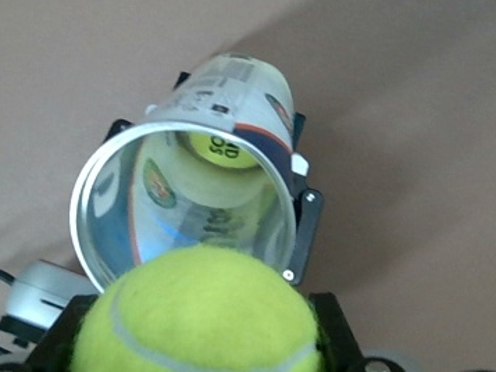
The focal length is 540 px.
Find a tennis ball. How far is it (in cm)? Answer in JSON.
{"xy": [197, 356], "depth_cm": 11.2}
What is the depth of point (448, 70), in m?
0.353
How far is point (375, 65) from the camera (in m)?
0.361
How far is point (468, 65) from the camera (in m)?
0.350
